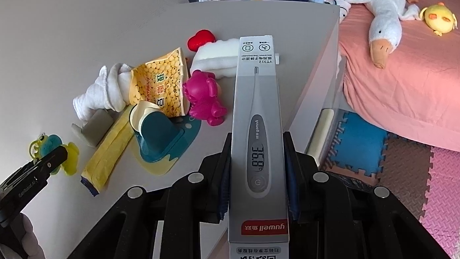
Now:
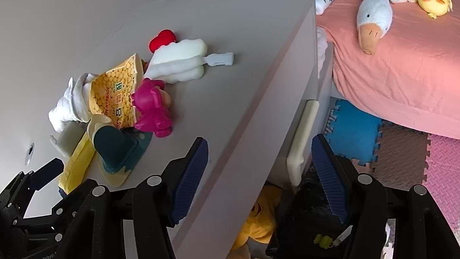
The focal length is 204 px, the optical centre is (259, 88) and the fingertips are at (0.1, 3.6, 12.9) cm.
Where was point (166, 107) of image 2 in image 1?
[218, 98]
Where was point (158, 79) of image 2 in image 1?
[209, 71]
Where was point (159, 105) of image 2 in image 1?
[213, 94]
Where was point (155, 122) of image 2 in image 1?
[211, 110]
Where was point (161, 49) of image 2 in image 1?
[207, 46]
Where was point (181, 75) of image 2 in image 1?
[229, 71]
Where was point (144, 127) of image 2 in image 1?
[198, 114]
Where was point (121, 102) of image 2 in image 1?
[164, 92]
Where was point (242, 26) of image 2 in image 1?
[280, 32]
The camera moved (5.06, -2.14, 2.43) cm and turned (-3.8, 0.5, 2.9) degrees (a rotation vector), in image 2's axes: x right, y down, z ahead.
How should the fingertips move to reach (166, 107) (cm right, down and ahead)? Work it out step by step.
Same point in image 1: (218, 98)
Lens distortion: too large to triangulate
Depth by eye ≈ 19.8 cm
Right of the camera ≈ -9.7 cm
Down from the camera ≈ 1.9 cm
From the fingertips = (right, down, depth) − fingertips = (-9.7, 1.9, 19.8) − (0.1, 3.6, 12.9) = (-9.8, -1.7, 6.9) cm
Between the fingers? no
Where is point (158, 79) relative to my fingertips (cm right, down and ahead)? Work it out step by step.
Same point in image 1: (209, 71)
Lens distortion: too large to triangulate
Depth by eye ≈ 22.5 cm
Right of the camera ≈ -12.2 cm
Down from the camera ≈ -1.2 cm
From the fingertips = (right, down, depth) − fingertips = (-12.2, -1.2, 22.5) − (0.1, 3.6, 12.9) = (-12.3, -4.8, 9.6) cm
Between the fingers? no
